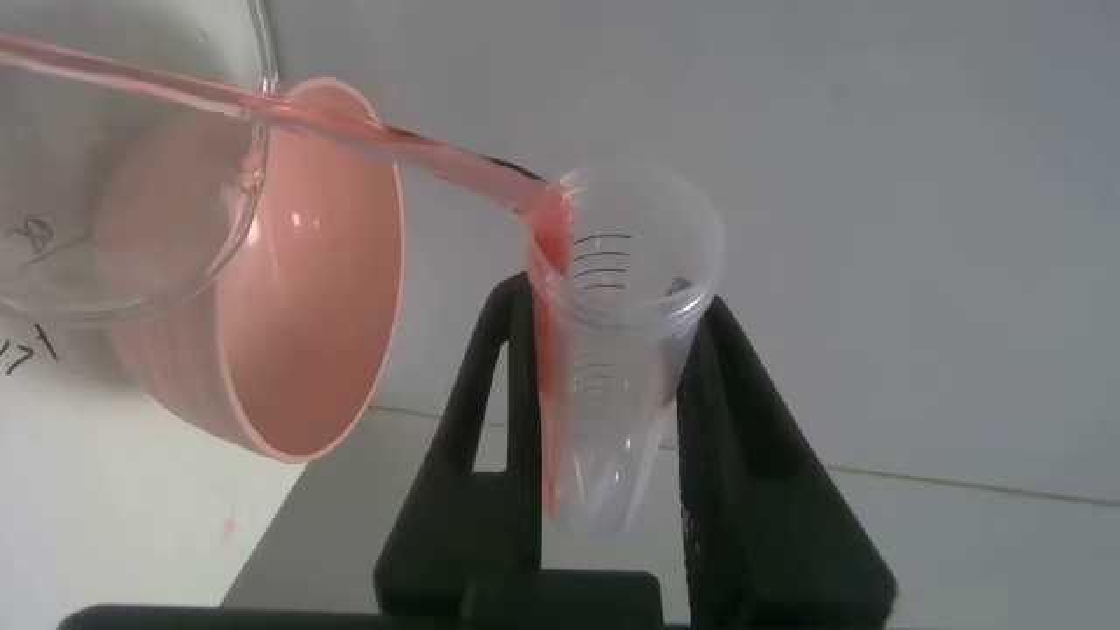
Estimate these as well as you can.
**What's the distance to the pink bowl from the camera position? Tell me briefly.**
The camera sees the pink bowl at a depth of 26.2 cm.

